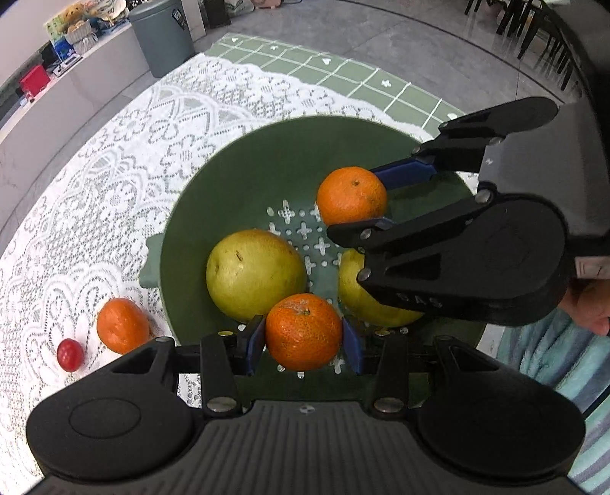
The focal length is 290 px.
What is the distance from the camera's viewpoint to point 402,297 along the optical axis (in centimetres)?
10.5

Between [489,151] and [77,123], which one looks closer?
[489,151]

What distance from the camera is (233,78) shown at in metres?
0.34

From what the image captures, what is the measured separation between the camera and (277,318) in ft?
0.46

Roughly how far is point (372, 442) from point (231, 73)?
447 millimetres

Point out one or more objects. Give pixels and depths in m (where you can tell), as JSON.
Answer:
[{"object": "lace-covered worktop", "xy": [114, 171]}, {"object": "small red fruit", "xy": [69, 354]}, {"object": "tangerine", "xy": [304, 331], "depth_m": 0.133}, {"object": "green colander", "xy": [244, 168], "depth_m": 0.193}]

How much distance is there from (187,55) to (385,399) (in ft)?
4.97

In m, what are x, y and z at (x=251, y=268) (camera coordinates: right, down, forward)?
(-0.032, 0.008, 0.165)

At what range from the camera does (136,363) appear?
0.244 ft

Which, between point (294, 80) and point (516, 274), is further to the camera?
point (294, 80)

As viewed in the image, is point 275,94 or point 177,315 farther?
point 275,94

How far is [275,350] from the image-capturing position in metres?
0.14

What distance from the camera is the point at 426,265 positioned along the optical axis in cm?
10.1

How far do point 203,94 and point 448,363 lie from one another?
0.41 meters

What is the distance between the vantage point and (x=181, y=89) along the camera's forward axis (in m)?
0.34

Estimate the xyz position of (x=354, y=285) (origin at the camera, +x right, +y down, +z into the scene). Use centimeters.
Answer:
(2.9, 1.9, 16.9)

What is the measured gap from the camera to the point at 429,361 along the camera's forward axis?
87mm

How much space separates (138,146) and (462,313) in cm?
37.6
